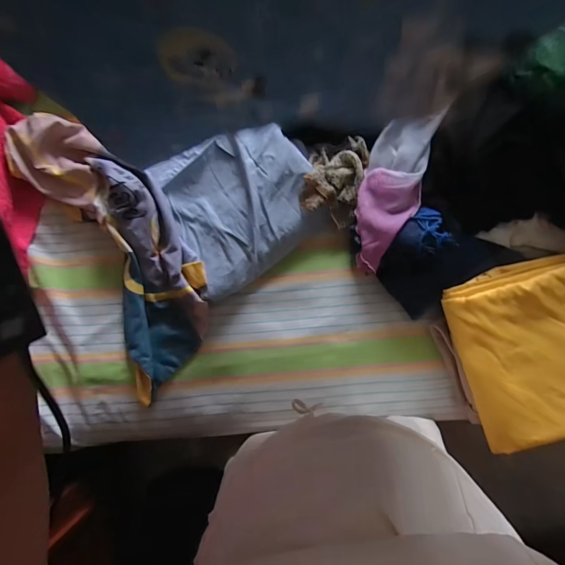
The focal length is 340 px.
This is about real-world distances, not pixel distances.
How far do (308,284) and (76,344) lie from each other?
1.595ft

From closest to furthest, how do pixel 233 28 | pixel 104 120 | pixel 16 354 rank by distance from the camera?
pixel 16 354
pixel 233 28
pixel 104 120

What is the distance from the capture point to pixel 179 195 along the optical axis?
71.2 centimetres

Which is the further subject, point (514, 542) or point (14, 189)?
point (14, 189)

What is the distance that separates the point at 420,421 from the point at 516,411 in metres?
0.162

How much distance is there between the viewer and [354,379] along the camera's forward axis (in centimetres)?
73.9

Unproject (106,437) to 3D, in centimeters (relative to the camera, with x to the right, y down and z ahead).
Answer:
(-37.6, 32.9, 72.0)

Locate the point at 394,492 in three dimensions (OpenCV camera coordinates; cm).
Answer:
(9.2, 17.2, 27.8)

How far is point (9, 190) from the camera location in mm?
705

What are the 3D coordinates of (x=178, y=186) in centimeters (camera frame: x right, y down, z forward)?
(-22.0, -20.1, 71.2)

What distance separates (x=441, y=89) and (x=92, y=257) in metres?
0.703

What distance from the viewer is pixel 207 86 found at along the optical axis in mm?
390

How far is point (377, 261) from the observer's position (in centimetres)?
66.2

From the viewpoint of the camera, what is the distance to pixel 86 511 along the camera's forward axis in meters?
0.765

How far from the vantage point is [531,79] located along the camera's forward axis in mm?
540

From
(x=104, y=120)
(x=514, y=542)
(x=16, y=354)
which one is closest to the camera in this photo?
(x=16, y=354)

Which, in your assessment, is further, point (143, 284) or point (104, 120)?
point (143, 284)

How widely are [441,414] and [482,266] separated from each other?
305 mm

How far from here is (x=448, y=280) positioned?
62.3cm

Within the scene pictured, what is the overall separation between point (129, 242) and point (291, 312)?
357mm

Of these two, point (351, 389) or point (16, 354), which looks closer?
point (16, 354)

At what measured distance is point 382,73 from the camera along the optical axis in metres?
0.388

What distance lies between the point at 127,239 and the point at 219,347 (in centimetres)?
28.5
